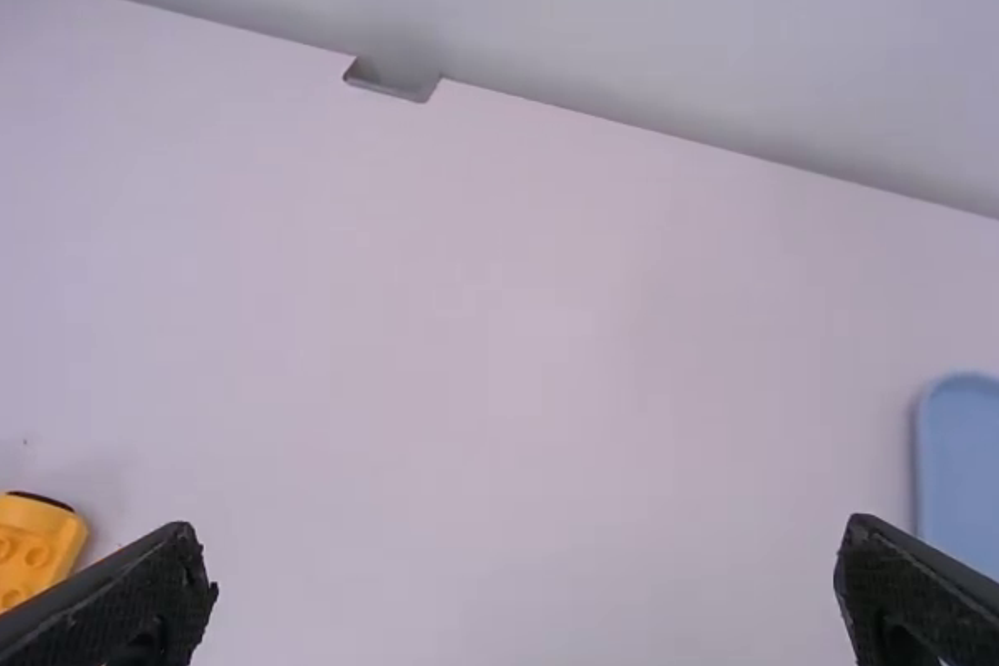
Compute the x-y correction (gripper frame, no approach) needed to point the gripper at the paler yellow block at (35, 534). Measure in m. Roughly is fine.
The sideways and vertical offset from the gripper's axis to the paler yellow block at (35, 534) is 0.19 m to the left and 0.12 m down.
